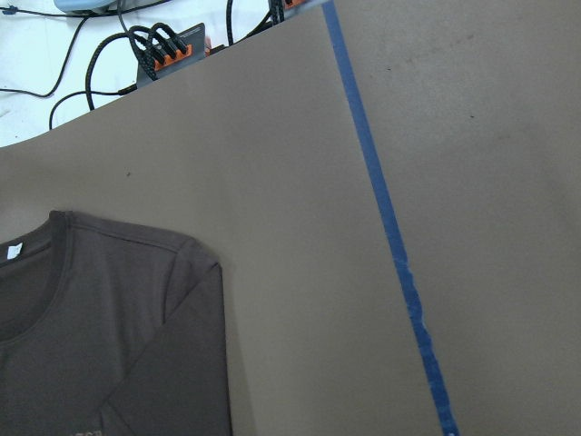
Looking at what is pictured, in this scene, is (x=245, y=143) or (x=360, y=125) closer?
(x=360, y=125)

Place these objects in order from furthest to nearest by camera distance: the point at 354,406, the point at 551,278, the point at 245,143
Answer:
the point at 245,143 > the point at 354,406 > the point at 551,278

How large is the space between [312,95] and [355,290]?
159 mm

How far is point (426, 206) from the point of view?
11.92 inches

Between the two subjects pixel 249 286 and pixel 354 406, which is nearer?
pixel 354 406

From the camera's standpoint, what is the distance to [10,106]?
602 mm

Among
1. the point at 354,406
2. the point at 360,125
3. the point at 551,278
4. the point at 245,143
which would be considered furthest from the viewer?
the point at 245,143

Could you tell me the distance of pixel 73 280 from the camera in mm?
394

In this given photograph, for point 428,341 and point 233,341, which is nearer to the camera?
point 428,341

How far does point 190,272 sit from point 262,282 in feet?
0.211

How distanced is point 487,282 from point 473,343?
42mm

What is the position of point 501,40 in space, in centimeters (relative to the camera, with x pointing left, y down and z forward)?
(-15.1, -12.7, 30.2)

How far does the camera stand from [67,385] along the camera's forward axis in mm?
379

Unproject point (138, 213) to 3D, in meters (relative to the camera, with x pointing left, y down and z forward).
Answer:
(0.140, -0.002, 0.383)

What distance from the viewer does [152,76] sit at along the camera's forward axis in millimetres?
419

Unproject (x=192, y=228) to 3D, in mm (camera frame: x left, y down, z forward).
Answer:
(85, 10, 363)

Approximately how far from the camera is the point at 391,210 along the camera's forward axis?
12.22 inches

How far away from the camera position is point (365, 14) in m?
0.338

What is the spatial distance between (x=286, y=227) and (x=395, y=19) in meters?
0.185

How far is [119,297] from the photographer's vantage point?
0.375 meters

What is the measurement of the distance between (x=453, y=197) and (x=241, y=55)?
216 millimetres

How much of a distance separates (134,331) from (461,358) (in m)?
0.264

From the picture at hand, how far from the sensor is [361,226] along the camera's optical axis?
316 mm
